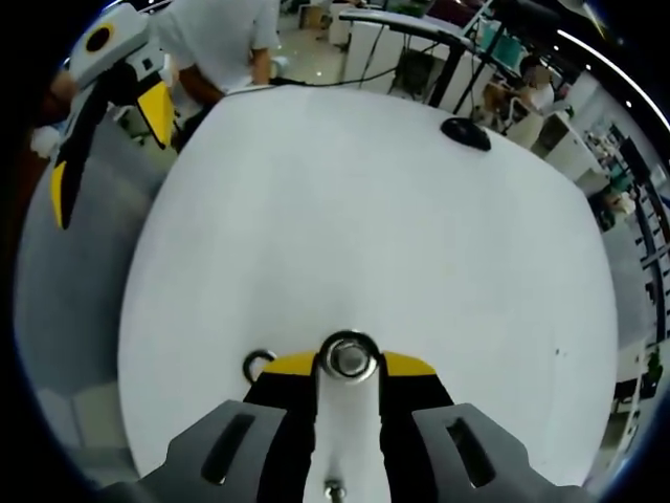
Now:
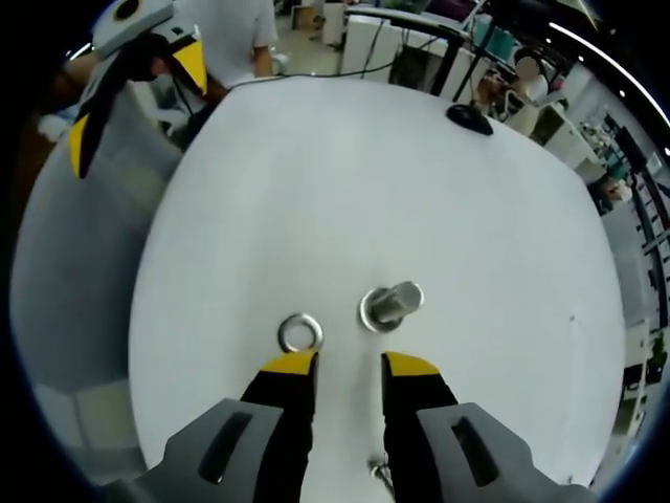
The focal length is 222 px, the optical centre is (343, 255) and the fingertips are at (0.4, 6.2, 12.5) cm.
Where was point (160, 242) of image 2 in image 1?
[149, 257]
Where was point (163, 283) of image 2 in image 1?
[151, 298]
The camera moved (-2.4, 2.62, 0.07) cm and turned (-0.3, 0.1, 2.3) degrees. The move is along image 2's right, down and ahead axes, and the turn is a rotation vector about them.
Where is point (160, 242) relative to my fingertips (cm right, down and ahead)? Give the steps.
Match in image 1: (149, 257)
Lens distortion: too large to triangulate
Depth ≈ 17.6 cm
Right of the camera ≈ -19.3 cm
Down from the camera ≈ -1.4 cm
Offset = (right, down, depth) − fingertips = (-19.3, -1.4, 17.6) − (0.4, 6.2, 12.5) = (-19.7, -7.6, 5.1) cm
Between the fingers? no
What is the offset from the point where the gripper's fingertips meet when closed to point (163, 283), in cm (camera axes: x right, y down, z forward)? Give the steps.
Match in image 1: (151, 298)
Lens distortion: too large to triangulate
Depth ≈ 16.2 cm
Right of the camera ≈ -17.4 cm
Down from the camera ≈ 2.7 cm
Offset = (right, down, depth) − fingertips = (-17.4, 2.7, 16.2) − (0.4, 6.2, 12.5) = (-17.8, -3.5, 3.7) cm
Between the fingers? no
